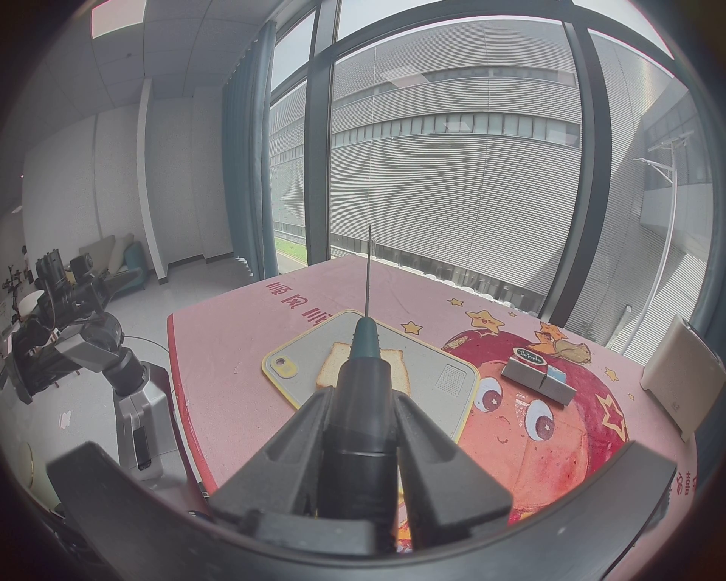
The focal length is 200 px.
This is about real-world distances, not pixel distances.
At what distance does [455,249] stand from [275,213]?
5.995ft

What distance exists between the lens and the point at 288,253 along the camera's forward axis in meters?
2.002

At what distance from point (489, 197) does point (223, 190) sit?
3.464 metres

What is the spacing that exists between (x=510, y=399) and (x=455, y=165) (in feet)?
2.927

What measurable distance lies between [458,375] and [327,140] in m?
1.497

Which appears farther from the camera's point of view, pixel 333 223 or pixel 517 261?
pixel 333 223

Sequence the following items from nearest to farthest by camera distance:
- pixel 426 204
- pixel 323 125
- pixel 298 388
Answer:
pixel 298 388 < pixel 426 204 < pixel 323 125

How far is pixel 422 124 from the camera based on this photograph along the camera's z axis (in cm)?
73.4

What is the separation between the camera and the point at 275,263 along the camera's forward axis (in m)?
1.826

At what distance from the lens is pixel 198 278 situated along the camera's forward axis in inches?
88.81

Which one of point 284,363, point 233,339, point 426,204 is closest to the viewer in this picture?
point 284,363

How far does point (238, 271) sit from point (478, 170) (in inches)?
113.49

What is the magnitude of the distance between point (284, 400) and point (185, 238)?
149.53 inches

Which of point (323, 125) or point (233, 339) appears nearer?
point (233, 339)

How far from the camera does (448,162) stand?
0.739 metres

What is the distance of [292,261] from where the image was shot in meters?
1.995

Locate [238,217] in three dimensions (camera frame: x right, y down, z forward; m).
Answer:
(-1.480, -0.873, 2.007)

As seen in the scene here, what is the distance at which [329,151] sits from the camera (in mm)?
1171

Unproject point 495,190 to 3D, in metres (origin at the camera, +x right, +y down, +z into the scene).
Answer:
(0.539, -0.410, 0.656)

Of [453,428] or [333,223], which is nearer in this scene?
[453,428]

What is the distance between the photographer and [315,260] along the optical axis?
1.442 meters

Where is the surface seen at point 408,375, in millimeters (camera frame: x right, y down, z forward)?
(59, 110, 243)

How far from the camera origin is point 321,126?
1.058m
